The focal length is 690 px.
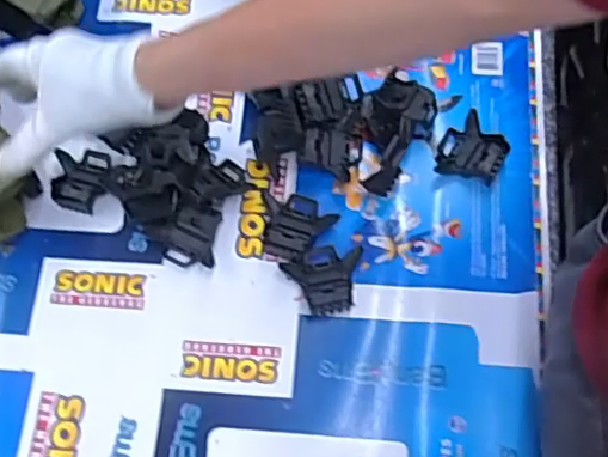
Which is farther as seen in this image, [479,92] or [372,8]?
[479,92]

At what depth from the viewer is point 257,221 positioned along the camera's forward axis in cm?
60.0

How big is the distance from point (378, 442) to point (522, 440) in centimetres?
10.9

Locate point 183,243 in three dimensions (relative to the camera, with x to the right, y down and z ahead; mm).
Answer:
(-102, 13, 585)

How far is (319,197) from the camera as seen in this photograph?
23.75 inches

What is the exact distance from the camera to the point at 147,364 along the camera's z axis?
55.4cm

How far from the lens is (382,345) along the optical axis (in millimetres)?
554

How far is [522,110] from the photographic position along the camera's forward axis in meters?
0.63

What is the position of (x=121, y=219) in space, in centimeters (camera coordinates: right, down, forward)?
(-15.8, -0.7, 60.1)

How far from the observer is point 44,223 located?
0.60 m

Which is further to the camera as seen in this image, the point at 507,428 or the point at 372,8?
the point at 507,428

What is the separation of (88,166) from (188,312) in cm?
16.1

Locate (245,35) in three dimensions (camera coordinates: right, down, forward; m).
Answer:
(-0.034, -0.110, 0.404)

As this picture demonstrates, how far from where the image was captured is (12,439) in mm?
536

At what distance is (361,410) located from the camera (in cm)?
53.6

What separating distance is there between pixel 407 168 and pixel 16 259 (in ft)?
1.14

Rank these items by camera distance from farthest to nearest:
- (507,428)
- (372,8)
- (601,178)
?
(601,178) → (507,428) → (372,8)

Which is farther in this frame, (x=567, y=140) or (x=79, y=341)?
(x=567, y=140)

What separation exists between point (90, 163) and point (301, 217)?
0.19m

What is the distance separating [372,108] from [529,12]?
9.82 inches

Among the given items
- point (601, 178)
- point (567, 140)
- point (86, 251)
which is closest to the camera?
point (86, 251)

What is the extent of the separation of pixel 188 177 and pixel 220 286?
0.306ft

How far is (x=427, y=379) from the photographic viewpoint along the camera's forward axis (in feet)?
1.77
